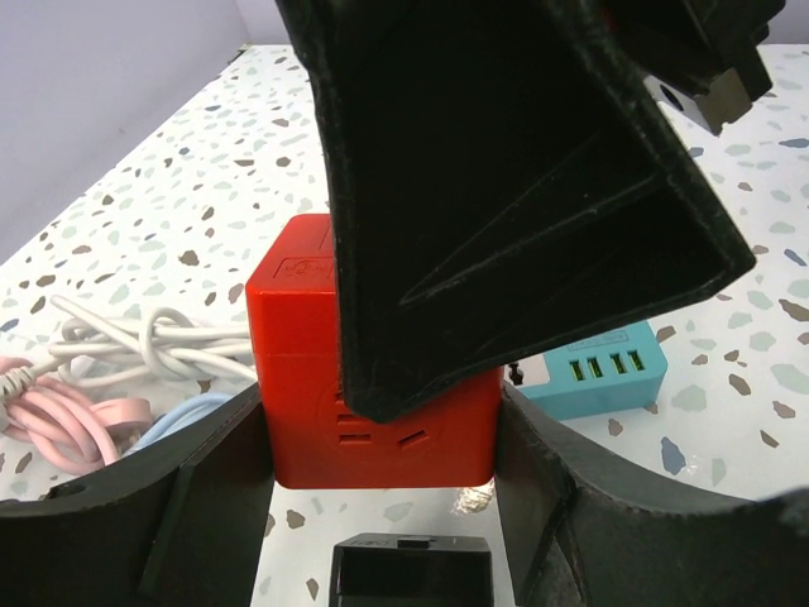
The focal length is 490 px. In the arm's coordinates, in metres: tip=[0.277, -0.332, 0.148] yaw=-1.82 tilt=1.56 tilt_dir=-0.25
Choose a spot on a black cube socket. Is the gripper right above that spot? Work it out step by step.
Black cube socket: pixel (381, 569)
Where the gripper would land: (449, 528)
Offset right in the image ≈ -0.016 m
Offset up in the image ≈ -0.035 m
Image right, in the arm's axes = (cos(yaw), sin(yaw)) = (cos(-1.82), sin(-1.82)) = (-0.247, -0.969)
Image up, in the arm's axes = (-sin(yaw), cos(yaw)) = (0.969, -0.247)
Move = offset right * image right + offset up * image up = -0.016 * (-0.247, -0.969) + (-0.035) * (0.969, -0.247) = (-0.030, 0.024) m
New position = tip + move = (0.277, -0.332) + (-0.030, 0.024) = (0.247, -0.308) m
Length of the move = sqrt((-0.030)^2 + 0.024^2) = 0.038 m
Lined up (within 0.02 m)? 0.038 >= 0.02, so no
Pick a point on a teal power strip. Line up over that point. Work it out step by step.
Teal power strip: pixel (611, 372)
Where the gripper would land: (449, 528)
Offset right in the image ≈ 0.093 m
Offset up in the image ≈ 0.063 m
Image right, in the arm's axes = (cos(yaw), sin(yaw)) = (cos(-1.82), sin(-1.82)) = (-0.247, -0.969)
Image up, in the arm's axes = (-sin(yaw), cos(yaw)) = (0.969, -0.247)
Move = offset right * image right + offset up * image up = 0.093 * (-0.247, -0.969) + 0.063 * (0.969, -0.247) = (0.038, -0.106) m
New position = tip + move = (0.277, -0.332) + (0.038, -0.106) = (0.315, -0.438) m
Length of the move = sqrt(0.038^2 + (-0.106)^2) = 0.113 m
Lined up already (within 0.02 m)? 0.113 >= 0.02, so no
